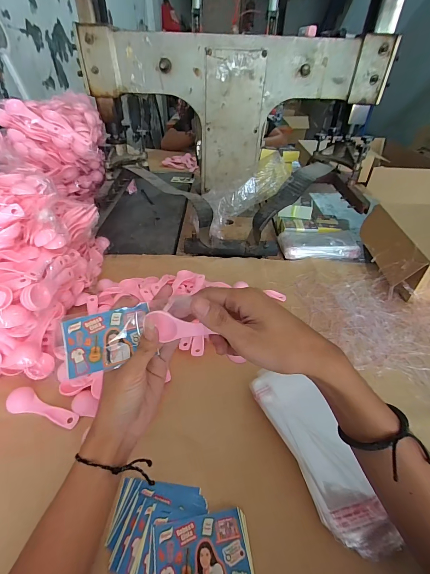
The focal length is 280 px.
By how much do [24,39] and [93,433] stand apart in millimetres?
1965

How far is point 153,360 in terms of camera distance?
0.313 m

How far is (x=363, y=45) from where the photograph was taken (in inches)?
26.47

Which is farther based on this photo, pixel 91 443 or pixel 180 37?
pixel 180 37

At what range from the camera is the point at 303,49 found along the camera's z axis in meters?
0.676

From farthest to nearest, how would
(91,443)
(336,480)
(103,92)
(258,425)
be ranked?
(103,92), (258,425), (336,480), (91,443)

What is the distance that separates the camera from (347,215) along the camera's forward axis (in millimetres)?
888

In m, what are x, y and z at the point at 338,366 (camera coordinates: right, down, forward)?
(0.104, 0.067, 0.232)

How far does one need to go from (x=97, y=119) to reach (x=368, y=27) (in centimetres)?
71.4

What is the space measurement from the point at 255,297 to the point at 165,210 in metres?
0.752

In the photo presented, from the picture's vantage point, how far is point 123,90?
72.7cm

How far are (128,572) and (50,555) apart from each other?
3.12 inches

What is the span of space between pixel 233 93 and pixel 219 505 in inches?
33.97

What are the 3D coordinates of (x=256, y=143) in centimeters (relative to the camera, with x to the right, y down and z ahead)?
(12.0, -41.1, 79.1)

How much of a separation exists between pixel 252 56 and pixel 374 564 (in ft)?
3.079

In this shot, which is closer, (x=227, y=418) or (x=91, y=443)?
(x=91, y=443)

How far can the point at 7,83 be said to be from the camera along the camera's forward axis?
1.274 m

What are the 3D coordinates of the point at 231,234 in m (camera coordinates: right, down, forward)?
(0.049, -0.154, 0.803)

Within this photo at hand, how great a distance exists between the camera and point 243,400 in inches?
15.50

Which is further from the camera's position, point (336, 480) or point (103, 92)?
point (103, 92)

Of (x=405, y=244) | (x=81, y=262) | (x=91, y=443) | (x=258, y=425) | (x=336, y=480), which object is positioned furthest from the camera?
(x=405, y=244)

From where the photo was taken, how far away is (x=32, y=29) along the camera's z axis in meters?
1.453

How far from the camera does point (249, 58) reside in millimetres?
680
